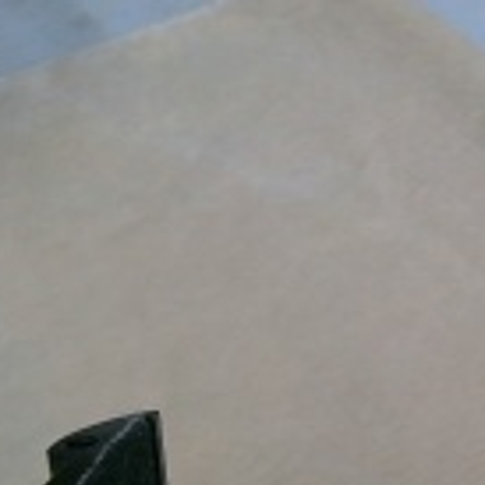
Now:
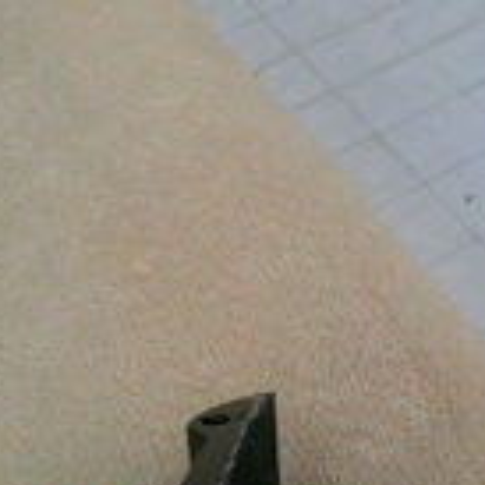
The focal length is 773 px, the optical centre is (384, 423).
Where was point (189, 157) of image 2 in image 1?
out of view
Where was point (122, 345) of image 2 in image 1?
out of view
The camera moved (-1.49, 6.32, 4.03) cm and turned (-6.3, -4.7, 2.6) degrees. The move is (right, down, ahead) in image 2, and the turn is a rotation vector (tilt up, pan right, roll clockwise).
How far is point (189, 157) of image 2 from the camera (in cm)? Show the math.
Same point in image 1: out of view, so can't triangulate
Depth by eye ≈ 16.5 cm
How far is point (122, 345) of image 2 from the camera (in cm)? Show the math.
Same point in image 1: out of view, so can't triangulate
Depth by eye ≈ 13.4 cm
